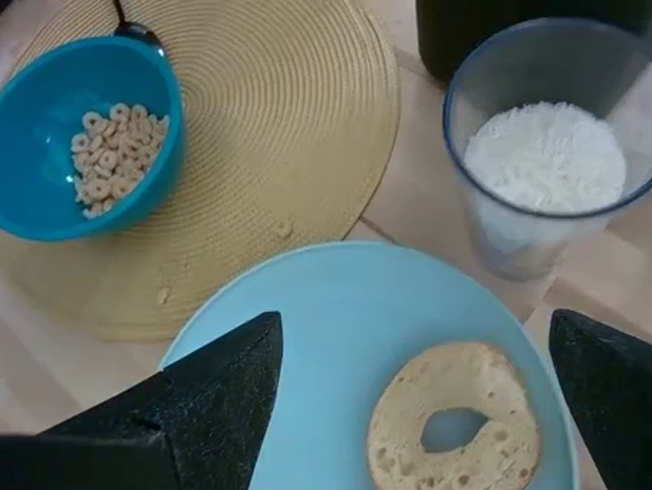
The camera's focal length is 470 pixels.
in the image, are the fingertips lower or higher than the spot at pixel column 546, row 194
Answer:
lower
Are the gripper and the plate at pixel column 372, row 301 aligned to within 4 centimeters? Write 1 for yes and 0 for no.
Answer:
0
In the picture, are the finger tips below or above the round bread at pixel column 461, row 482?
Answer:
above
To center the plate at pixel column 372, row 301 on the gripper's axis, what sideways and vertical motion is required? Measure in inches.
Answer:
0.7 left / 3.3 down
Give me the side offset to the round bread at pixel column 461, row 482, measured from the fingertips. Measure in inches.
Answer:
1.3 right
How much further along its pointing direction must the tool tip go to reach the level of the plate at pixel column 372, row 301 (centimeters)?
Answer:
19.1
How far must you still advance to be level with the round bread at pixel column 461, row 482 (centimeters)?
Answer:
10.1
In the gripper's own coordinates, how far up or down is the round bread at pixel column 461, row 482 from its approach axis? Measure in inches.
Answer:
5.9 down
